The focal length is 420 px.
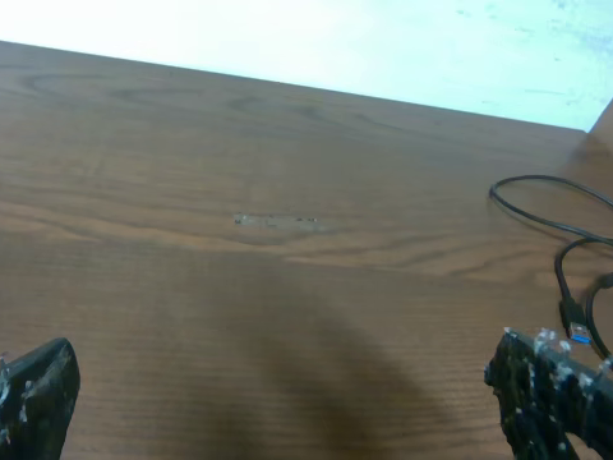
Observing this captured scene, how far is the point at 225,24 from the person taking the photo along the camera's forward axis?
20.36 inches

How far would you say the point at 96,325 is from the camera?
0.253m

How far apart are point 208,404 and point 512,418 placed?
0.606ft

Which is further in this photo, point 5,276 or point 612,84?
point 612,84

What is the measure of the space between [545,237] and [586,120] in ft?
1.078

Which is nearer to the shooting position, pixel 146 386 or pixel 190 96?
pixel 146 386

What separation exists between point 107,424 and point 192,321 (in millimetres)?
79

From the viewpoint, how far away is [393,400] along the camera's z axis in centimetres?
26.3

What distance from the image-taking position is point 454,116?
2.017ft

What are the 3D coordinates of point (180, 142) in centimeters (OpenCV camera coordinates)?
(-13.1, -9.1, 42.2)

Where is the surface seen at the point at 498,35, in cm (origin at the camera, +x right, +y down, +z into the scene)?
(25.0, -25.4, 55.5)

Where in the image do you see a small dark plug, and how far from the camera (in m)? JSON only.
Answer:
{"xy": [576, 323], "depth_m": 0.347}

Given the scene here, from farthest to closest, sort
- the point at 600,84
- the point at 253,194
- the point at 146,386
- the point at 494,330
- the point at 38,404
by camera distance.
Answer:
1. the point at 600,84
2. the point at 253,194
3. the point at 494,330
4. the point at 146,386
5. the point at 38,404

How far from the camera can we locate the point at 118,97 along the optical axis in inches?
18.21

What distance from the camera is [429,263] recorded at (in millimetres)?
366

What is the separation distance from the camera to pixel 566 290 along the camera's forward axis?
0.375m

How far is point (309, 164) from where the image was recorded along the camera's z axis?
17.49 inches

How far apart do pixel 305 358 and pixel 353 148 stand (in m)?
0.284
